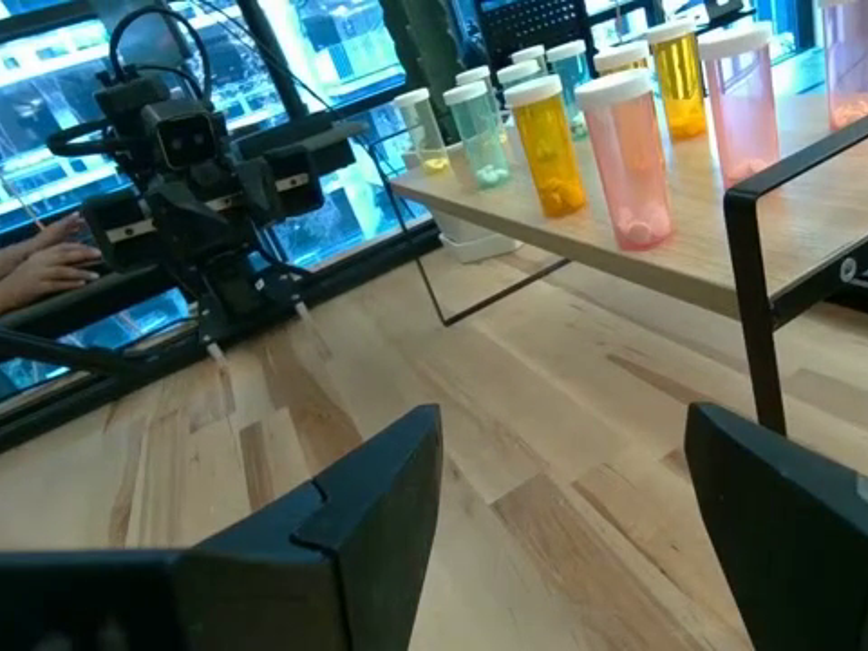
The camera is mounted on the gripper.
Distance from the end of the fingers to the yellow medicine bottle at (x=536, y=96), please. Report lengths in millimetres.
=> 190 mm
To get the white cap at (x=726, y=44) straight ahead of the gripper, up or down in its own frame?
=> Up
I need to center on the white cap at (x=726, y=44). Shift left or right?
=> Right
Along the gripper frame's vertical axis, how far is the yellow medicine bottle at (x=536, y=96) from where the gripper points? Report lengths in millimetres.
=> Up: 60 mm
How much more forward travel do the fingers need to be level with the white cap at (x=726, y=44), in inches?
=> 5.4 in
